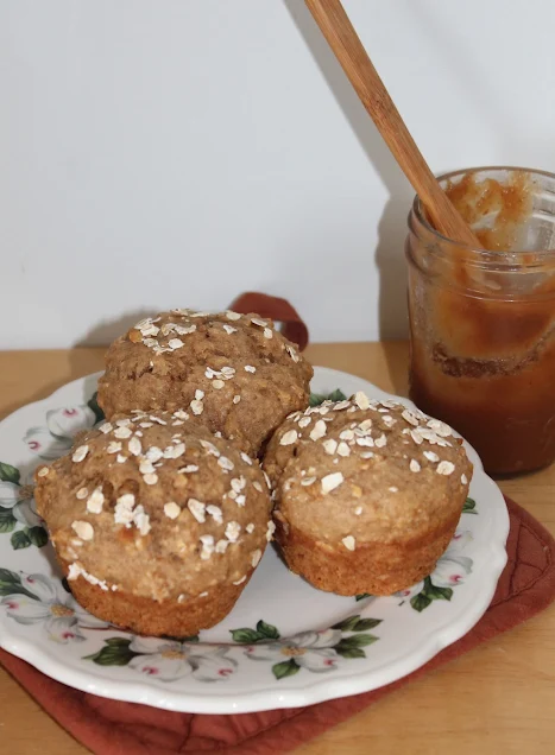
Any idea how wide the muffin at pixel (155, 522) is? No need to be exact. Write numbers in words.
seven centimetres
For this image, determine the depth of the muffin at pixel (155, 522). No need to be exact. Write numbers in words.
forty-four centimetres
